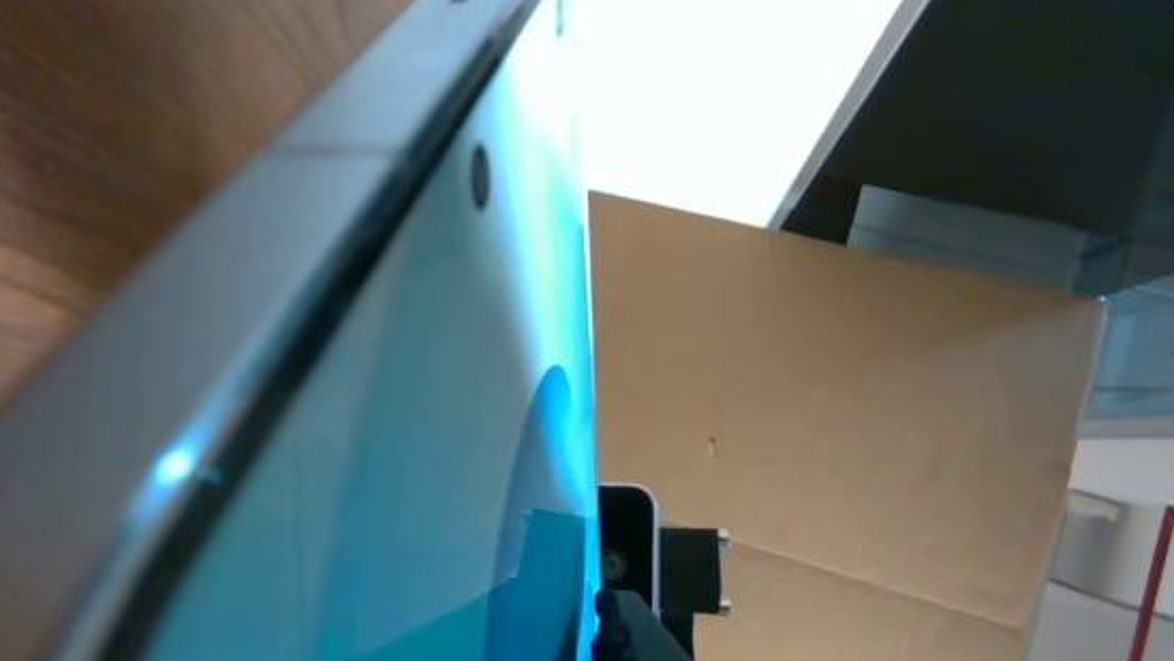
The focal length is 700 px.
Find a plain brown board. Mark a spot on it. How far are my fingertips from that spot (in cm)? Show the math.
Where the fingertips would meet: pixel (518, 627), depth ~ 9.5 cm
Plain brown board: pixel (841, 388), depth ~ 90.2 cm
Forward = object depth - fingertip depth = 90.2 - 9.5 = 80.7 cm
Right of the fingertips ~ 41.2 cm
Down from the fingertips ~ -2.4 cm
Distance = sqrt(forward**2 + right**2 + down**2) = sqrt(80.7**2 + 41.2**2 + (-2.4)**2) = 90.6 cm
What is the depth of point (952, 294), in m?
0.89
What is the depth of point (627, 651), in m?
0.07
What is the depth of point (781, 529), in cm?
90.1
